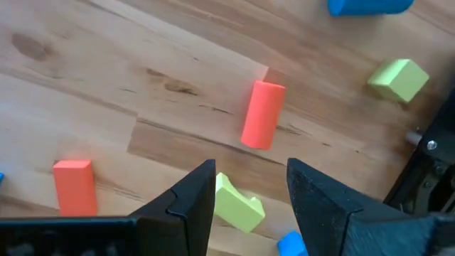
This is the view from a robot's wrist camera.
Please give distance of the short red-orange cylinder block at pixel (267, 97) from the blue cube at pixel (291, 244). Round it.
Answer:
around 7 in
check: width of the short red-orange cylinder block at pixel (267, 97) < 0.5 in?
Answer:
no
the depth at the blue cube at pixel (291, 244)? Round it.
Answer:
around 11 in
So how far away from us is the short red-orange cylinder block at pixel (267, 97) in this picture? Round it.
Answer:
around 8 in
